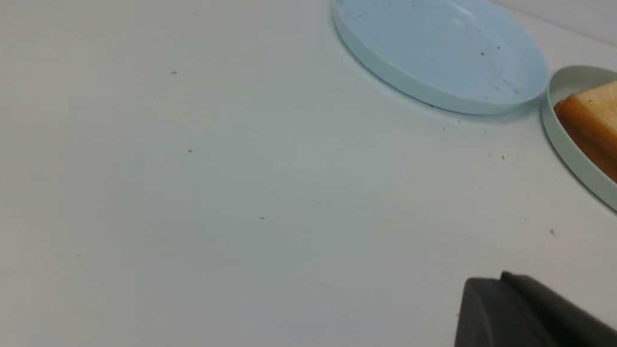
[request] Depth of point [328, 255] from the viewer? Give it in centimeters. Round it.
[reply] Its depth is about 27 cm.
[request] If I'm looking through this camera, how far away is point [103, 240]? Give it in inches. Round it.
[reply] About 9 in.
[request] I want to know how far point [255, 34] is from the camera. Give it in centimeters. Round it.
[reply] I'd estimate 38 cm.
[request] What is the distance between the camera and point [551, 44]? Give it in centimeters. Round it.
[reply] Estimated at 53 cm.
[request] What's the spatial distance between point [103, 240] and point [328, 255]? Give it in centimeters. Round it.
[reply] About 11 cm, straight-line.
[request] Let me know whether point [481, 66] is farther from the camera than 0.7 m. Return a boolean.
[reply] False
